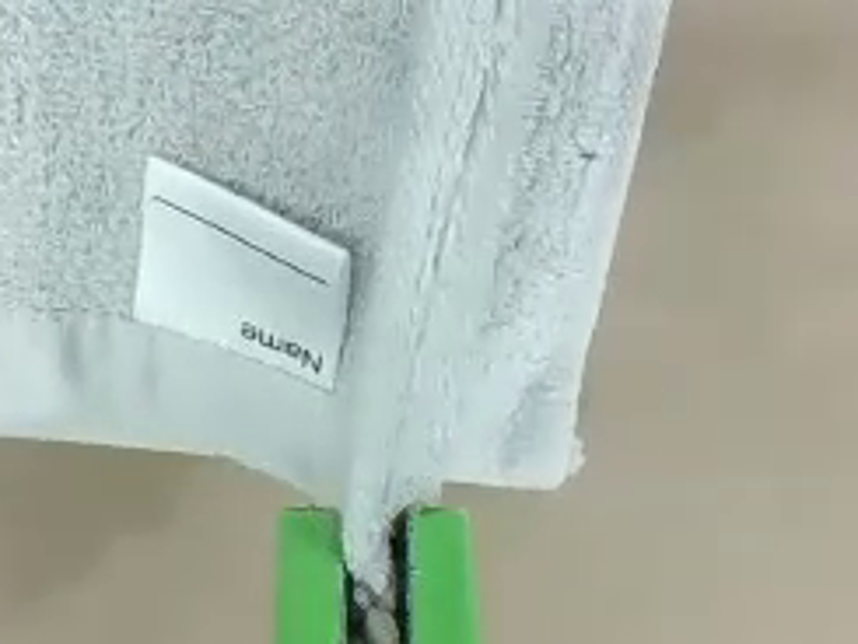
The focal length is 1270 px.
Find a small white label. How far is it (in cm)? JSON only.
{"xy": [236, 278], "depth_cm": 16.3}
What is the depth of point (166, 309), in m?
0.168
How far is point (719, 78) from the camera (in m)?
0.186
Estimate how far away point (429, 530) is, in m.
0.136
